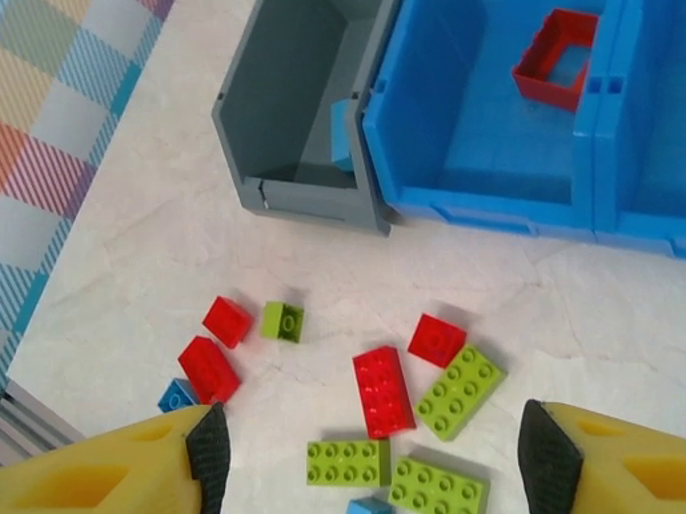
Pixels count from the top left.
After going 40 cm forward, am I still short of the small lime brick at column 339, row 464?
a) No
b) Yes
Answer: a
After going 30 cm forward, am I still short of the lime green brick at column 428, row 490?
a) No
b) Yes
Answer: a
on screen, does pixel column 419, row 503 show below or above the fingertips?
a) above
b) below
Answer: b
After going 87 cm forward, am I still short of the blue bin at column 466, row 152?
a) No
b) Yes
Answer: a
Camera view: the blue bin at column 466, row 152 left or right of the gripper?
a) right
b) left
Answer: a
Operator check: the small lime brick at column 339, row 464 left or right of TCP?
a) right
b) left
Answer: b
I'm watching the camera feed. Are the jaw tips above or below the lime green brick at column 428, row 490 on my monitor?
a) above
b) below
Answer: a
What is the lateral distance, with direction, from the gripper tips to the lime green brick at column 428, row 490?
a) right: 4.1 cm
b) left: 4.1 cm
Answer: a
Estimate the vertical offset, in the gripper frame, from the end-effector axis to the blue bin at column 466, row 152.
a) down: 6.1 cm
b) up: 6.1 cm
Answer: a
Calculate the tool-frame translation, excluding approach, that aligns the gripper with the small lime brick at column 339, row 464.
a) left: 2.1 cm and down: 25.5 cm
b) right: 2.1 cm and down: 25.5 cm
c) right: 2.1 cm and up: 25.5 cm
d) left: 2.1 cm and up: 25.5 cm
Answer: a
